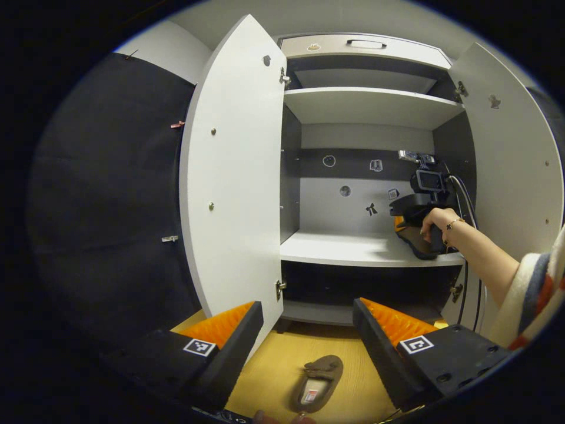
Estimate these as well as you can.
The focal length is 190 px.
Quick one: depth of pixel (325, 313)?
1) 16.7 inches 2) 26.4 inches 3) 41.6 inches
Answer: 1
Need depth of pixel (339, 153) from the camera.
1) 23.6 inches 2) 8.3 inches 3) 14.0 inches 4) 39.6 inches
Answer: 1
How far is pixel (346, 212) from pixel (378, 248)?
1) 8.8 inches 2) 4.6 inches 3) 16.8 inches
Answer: 1
